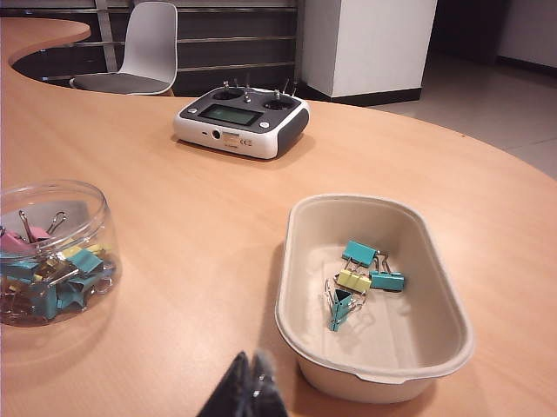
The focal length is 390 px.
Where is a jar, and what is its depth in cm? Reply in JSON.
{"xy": [58, 249], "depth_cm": 26.5}
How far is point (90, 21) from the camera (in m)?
2.719
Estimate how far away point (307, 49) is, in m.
3.352
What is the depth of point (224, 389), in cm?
8.1
